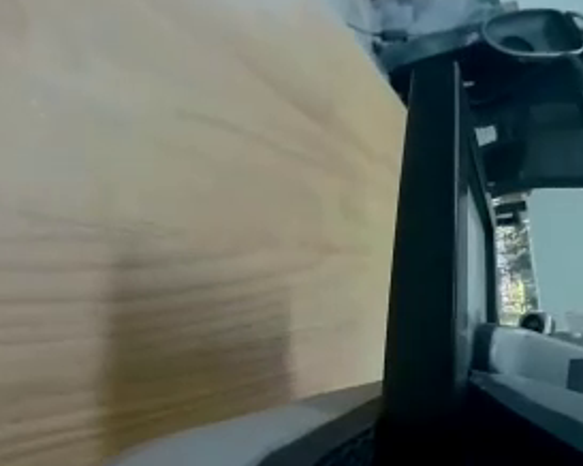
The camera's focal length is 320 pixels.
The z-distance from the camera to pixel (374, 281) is 34.6 centimetres.
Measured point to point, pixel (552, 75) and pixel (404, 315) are 124.5 centimetres apart.
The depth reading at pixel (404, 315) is 7.7 centimetres.
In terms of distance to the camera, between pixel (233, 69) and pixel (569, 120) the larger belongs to pixel (569, 120).
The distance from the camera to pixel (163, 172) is 16.9 centimetres.
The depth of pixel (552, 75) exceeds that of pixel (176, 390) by 62.9 centimetres.
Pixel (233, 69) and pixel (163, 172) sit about 8.6 centimetres from each other.
